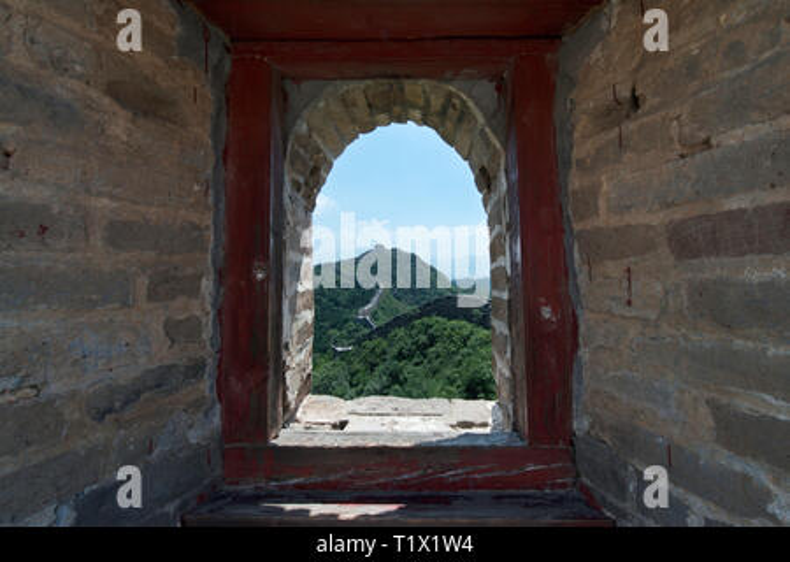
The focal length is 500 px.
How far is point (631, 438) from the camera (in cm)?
113.7
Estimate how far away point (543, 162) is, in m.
1.306
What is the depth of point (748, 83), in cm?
93.6
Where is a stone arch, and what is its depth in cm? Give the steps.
Pixel: (315, 171)
Edge pixels: (290, 417), (402, 79)
Size in the image = sqrt((402 - 290)^2 + (417 - 79)^2) = 356 px
Real size: about 120.5 cm
Distance from the camera = focal length * real size / size in the image = 500 * 120.5 / 356 = 169.2 cm
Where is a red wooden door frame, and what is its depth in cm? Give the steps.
Pixel: (264, 290)
Edge pixels: (376, 44), (408, 487)
Size in the image = sqrt((408 - 376)^2 + (487 - 44)^2) = 444 px
Real size: about 116.2 cm
Distance from the camera = focal length * real size / size in the image = 500 * 116.2 / 444 = 130.9 cm
